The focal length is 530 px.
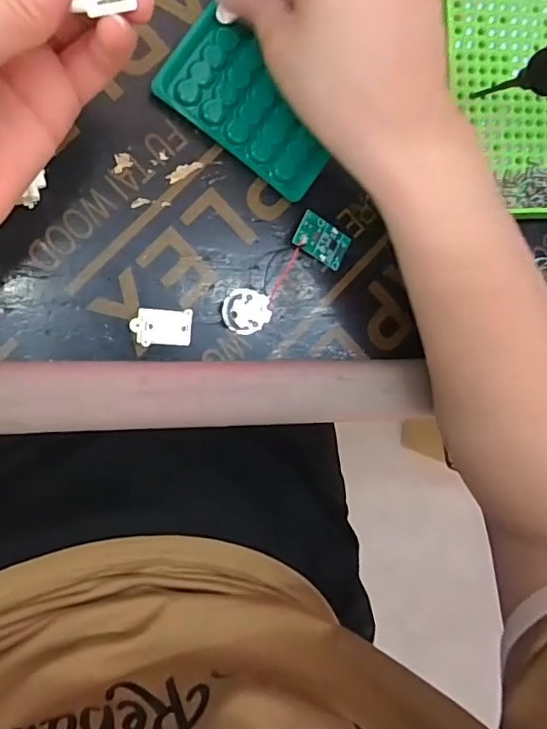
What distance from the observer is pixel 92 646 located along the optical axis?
0.936 ft

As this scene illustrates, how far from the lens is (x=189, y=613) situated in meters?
0.31

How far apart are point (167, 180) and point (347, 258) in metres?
0.11

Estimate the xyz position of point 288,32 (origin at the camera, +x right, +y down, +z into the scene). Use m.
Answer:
(0.005, -0.135, 0.207)

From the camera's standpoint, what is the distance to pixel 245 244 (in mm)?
277

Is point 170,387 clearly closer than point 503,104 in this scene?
Yes

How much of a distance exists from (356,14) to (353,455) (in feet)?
3.38

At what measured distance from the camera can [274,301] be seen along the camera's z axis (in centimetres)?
28.3

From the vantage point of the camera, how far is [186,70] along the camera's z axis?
254 mm

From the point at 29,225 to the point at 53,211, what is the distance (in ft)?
0.04

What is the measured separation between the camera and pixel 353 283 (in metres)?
0.30

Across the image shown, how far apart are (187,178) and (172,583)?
23.0 cm

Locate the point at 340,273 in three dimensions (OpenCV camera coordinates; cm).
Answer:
(3.4, -5.2, 29.6)

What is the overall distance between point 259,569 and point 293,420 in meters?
0.12

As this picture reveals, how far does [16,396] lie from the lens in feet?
0.76

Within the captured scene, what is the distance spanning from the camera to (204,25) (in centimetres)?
25.2

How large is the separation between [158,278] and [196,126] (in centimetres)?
8.1

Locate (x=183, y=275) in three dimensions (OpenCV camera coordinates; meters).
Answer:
(-0.048, -0.048, 0.268)

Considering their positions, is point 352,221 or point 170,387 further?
point 352,221

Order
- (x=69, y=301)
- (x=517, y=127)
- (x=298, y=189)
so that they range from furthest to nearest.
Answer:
(x=517, y=127) > (x=298, y=189) > (x=69, y=301)

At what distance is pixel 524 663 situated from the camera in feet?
0.84

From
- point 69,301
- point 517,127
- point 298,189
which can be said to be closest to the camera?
point 69,301

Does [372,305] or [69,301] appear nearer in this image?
[69,301]
